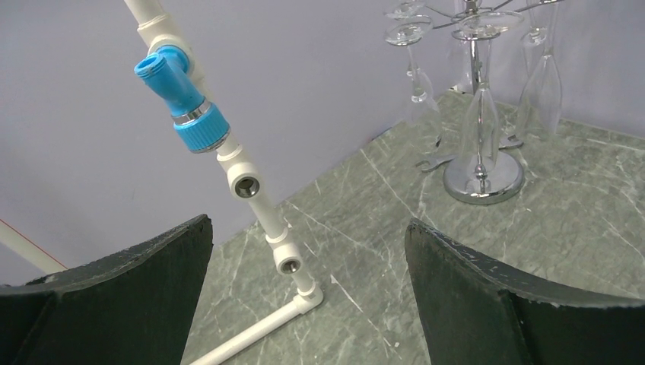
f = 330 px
Is the distance from the camera to the surface at column 278, row 153 smaller than the distance from the camera to the surface at column 161, row 334? Answer yes or no.

No.

Please compare the surface at column 410, row 35 and the surface at column 27, row 252 and say which is nearer to the camera. Reply in plain English.

Of the surface at column 410, row 35 and the surface at column 27, row 252, the lower depth value goes to the surface at column 410, row 35.

Compute the depth of the surface at column 142, row 162 in camera coordinates. No need to be exact. Reply in plain English.

The image puts the surface at column 142, row 162 at a depth of 0.64 metres.

Determine whether the surface at column 250, row 176 or the surface at column 327, row 252 is closer to the camera. Reply in plain English.

Between the surface at column 250, row 176 and the surface at column 327, row 252, the one more in the foreground is the surface at column 250, row 176.

